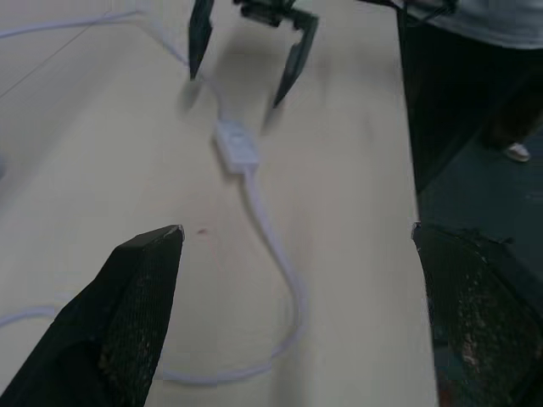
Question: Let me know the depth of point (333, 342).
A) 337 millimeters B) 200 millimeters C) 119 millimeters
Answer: B)

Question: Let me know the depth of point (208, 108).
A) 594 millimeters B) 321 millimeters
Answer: B)

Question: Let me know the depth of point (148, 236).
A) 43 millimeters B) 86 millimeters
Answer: B)

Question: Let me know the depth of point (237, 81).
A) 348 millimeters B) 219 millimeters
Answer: A)

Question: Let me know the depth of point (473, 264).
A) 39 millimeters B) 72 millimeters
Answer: B)

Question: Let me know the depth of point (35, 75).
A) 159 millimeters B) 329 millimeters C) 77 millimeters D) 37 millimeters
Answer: B)

